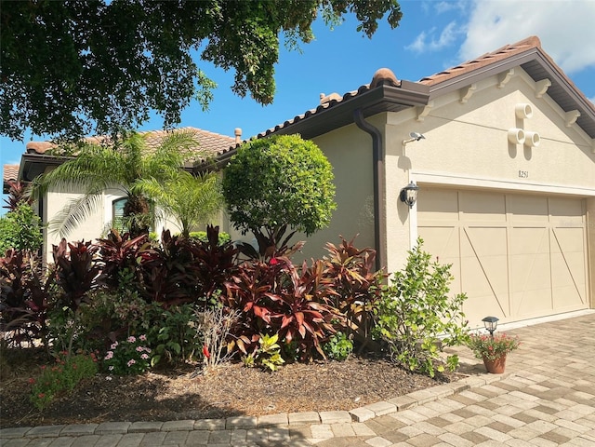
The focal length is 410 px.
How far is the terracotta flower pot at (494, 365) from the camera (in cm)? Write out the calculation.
Opposite edges: (482, 360), (506, 360)
Real size ~ 29.6 cm
Size in pixels = 506 - 482 = 24 px
Distance from the camera = focal length * real size / size in pixels = 410 * 29.6 / 24 = 505.7 cm
